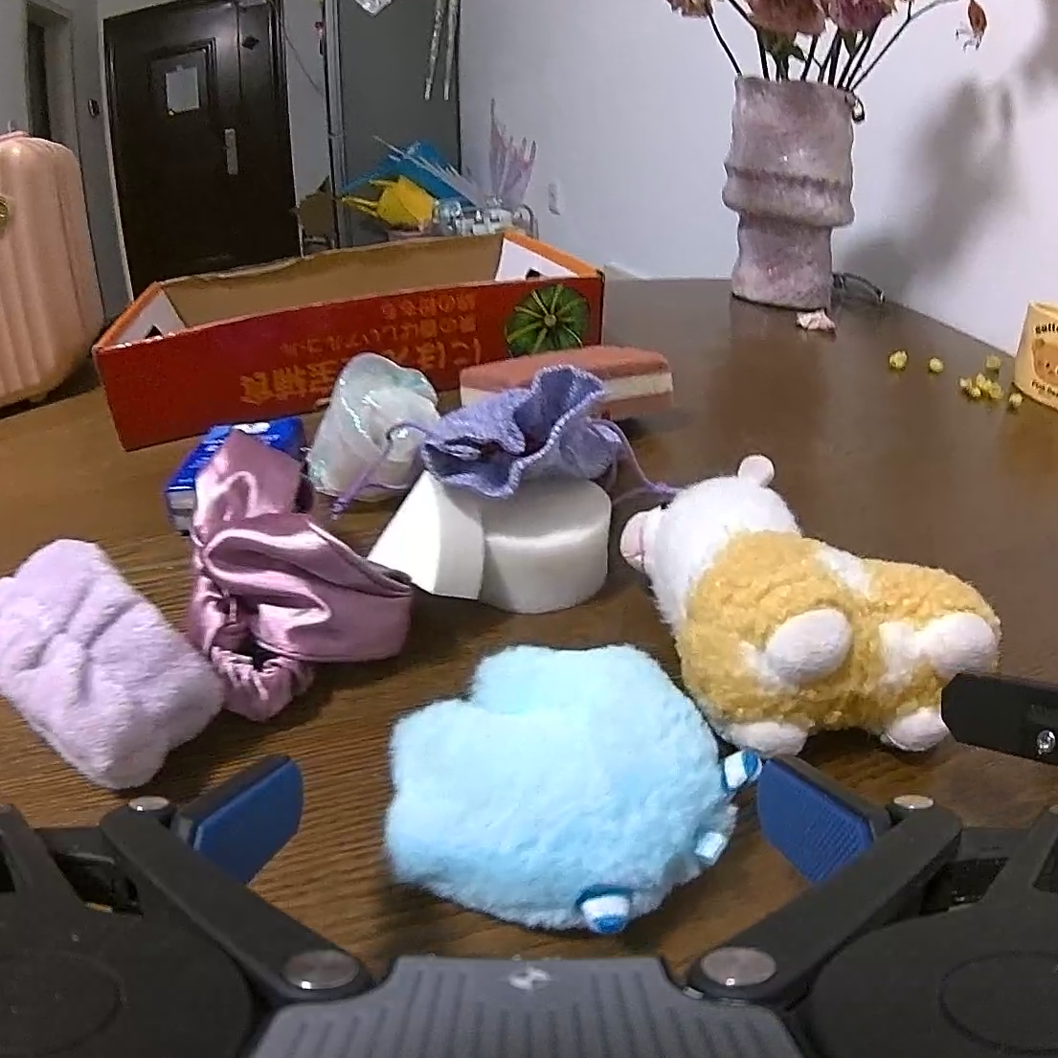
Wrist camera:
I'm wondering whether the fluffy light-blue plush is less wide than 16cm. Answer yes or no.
yes

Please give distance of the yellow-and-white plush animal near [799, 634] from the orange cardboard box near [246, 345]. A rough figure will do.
35cm

